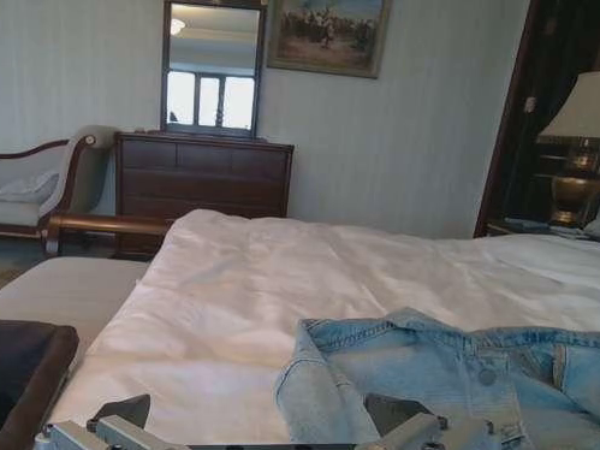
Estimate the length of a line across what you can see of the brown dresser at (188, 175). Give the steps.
Actual size ≈ 114.2 cm
Opposite edges: (117, 175), (289, 175)
Size in the image = 289 − 117 = 172 px
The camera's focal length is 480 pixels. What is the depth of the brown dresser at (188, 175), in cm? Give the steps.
Distance from the camera = focal length × actual size / size in the image = 480 × 114.2 / 172 = 318.7 cm
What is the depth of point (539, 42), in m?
3.277
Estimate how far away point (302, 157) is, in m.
3.619
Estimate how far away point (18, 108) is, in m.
3.466
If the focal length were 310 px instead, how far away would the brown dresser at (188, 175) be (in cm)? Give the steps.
Distance from the camera = focal length × actual size / size in the image = 310 × 114.2 / 172 = 205.8 cm
